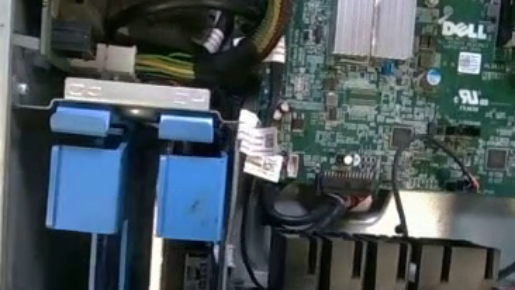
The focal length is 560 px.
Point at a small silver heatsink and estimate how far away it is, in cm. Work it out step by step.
Position in the image: (374, 14)
Endpoints: (337, 12), (415, 19)
Size in pixels = sqrt((415 - 337)**2 + (19 - 12)**2) = 78 px
Actual size ~ 4.3 cm
Depth = focal length * actual size / size in pixels = 560 * 4.3 / 78 = 30.9 cm
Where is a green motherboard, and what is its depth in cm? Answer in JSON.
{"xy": [466, 69], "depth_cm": 31.6}
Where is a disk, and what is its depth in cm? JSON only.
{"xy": [193, 196], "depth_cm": 17.5}
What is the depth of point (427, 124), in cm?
31.8
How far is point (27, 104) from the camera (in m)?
0.18
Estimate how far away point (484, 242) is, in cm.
34.3
